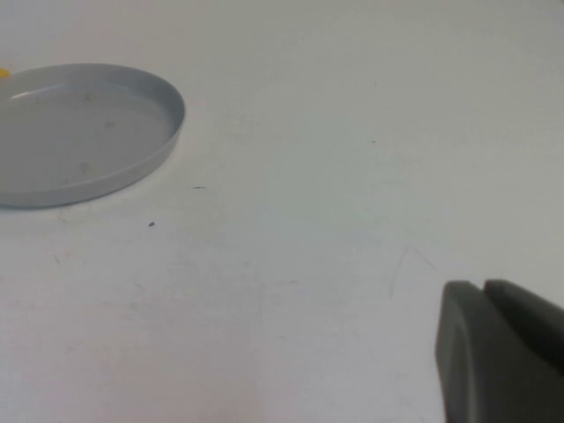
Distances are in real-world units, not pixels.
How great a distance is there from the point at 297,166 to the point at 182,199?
95mm

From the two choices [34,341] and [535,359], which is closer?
[535,359]

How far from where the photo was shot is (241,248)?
0.341 metres

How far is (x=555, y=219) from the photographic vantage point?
379mm

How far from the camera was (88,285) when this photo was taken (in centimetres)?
31.1

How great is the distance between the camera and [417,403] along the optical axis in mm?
266

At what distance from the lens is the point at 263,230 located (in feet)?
1.166

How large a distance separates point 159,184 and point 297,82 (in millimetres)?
201

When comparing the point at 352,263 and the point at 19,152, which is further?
the point at 19,152

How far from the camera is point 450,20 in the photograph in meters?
0.658

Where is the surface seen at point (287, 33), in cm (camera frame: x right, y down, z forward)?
(1.5, -20.9, 60.4)

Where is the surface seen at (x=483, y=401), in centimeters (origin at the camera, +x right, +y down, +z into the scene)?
(2.8, 2.4, 7.1)

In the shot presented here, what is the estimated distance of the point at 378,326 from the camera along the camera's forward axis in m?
0.301

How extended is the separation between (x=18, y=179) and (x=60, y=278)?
0.353 feet

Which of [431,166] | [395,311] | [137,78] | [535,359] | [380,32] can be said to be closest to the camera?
[535,359]

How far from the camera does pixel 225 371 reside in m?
0.274

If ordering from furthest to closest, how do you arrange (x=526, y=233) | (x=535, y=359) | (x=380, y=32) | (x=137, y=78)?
1. (x=380, y=32)
2. (x=137, y=78)
3. (x=526, y=233)
4. (x=535, y=359)

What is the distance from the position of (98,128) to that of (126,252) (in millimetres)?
148

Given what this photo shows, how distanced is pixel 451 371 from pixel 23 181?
0.363 m

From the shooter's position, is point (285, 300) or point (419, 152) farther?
point (419, 152)

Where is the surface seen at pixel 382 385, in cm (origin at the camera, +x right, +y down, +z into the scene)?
(5.5, 8.6, 27.3)

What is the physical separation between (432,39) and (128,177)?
411mm

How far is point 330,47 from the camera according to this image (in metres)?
0.581
